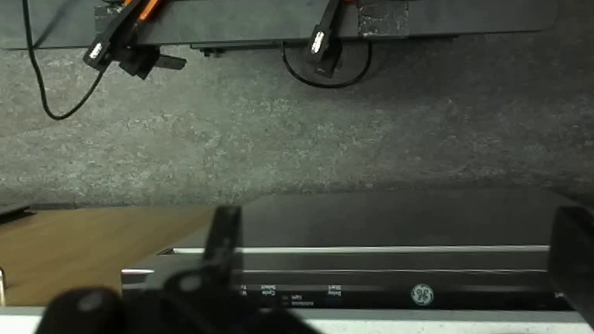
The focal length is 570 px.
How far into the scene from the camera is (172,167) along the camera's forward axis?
1.498 metres

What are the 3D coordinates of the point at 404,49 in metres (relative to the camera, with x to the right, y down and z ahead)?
(0.256, -0.281, 1.366)

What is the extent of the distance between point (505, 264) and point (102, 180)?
121.2cm

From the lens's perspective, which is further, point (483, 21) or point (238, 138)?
point (238, 138)

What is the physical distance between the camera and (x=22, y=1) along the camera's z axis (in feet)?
1.904

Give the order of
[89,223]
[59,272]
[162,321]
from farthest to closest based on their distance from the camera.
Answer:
[89,223] > [59,272] > [162,321]

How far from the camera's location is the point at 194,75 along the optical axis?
1.466 meters

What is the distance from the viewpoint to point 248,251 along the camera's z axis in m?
0.699

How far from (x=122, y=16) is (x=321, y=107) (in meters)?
0.882

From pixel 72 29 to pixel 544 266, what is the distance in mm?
538

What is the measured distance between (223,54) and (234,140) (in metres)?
0.222

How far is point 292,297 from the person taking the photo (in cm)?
57.9

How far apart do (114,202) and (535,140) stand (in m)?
1.077

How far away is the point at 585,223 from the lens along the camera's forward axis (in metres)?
0.144

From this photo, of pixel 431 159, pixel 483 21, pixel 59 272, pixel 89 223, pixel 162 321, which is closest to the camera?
pixel 162 321

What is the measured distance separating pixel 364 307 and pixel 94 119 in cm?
117.4

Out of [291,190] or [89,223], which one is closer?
[89,223]

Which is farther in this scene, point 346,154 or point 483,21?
point 346,154

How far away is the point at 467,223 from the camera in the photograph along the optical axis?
80.7 centimetres

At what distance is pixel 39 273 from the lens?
2.564 ft

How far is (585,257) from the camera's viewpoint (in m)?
0.143

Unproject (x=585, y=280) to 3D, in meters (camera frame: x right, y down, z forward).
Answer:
(0.071, 0.028, 0.143)

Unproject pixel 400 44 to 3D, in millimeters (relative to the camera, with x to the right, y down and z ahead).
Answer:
(247, -293, 1368)
